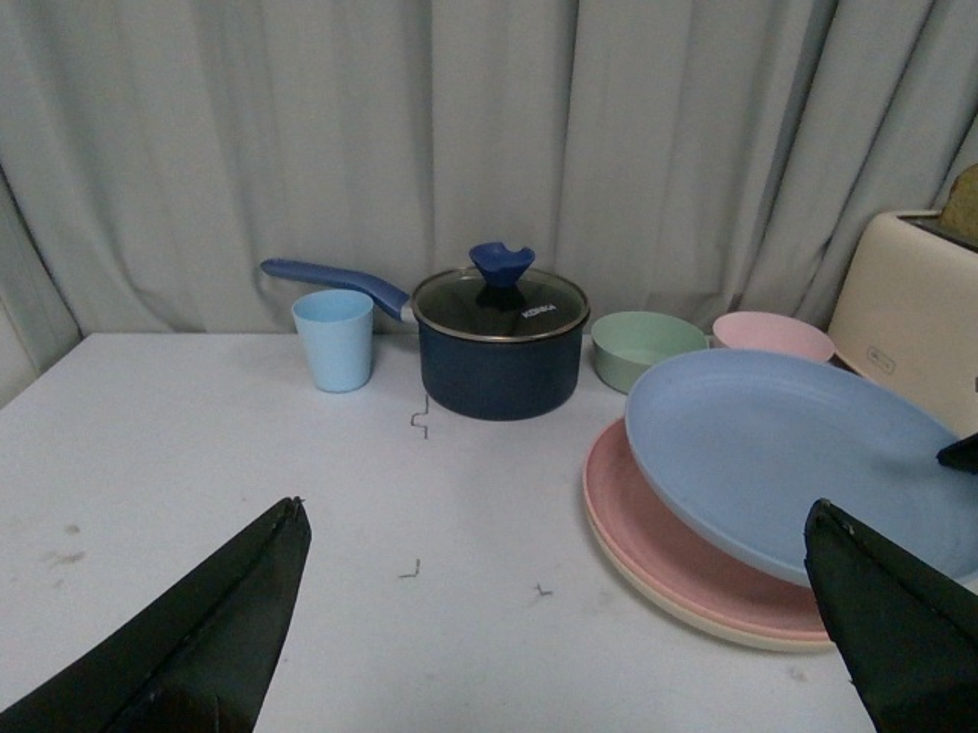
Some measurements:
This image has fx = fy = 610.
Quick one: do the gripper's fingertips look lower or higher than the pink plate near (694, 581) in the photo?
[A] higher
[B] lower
[A]

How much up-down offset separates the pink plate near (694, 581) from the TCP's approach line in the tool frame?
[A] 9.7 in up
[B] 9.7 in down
[B]

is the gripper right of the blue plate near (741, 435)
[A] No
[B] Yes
[A]

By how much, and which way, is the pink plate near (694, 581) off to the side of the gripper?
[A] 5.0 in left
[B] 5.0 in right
[B]

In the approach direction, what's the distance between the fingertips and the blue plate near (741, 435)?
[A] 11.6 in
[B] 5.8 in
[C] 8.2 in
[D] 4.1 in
[A]

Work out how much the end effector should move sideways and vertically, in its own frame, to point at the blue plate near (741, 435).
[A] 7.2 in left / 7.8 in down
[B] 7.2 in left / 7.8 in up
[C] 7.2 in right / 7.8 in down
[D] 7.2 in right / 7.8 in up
[C]

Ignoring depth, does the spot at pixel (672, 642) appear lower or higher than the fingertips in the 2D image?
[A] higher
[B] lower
[B]

